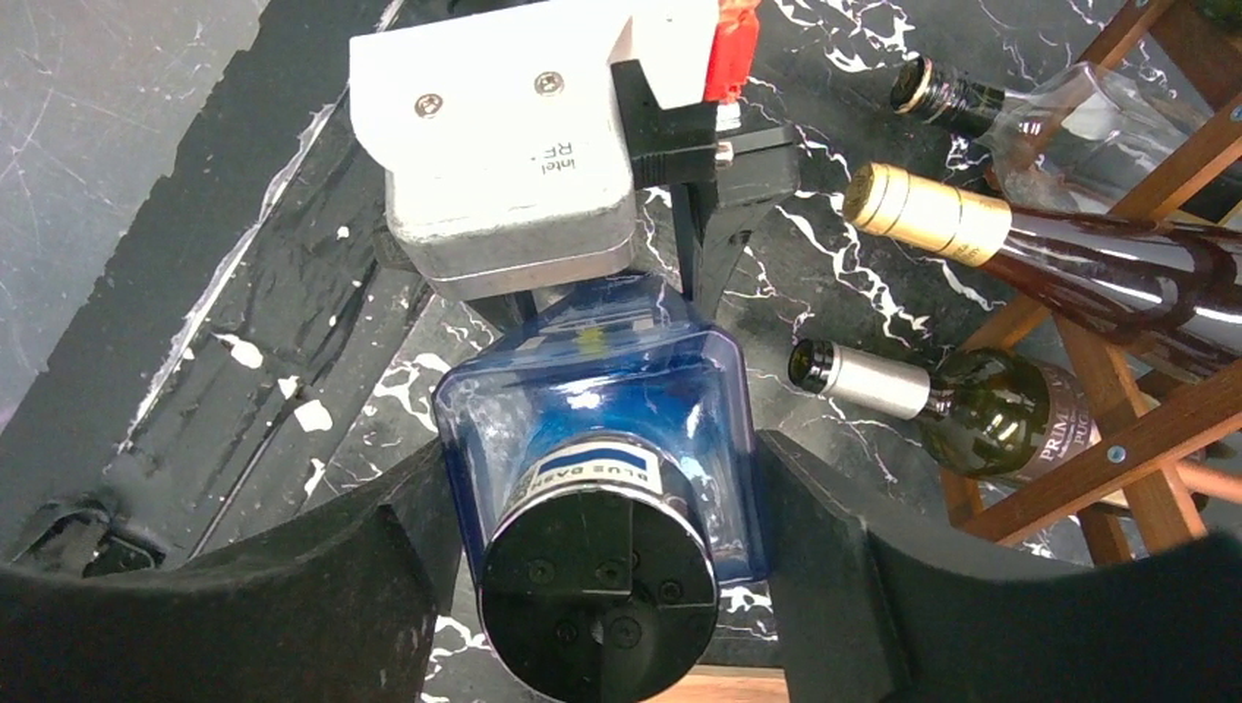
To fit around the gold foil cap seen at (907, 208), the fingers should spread 2.7 cm.
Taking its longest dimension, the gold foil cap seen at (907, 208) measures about 6.8 cm.
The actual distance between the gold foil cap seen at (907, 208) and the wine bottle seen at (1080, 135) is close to 14.1 cm.
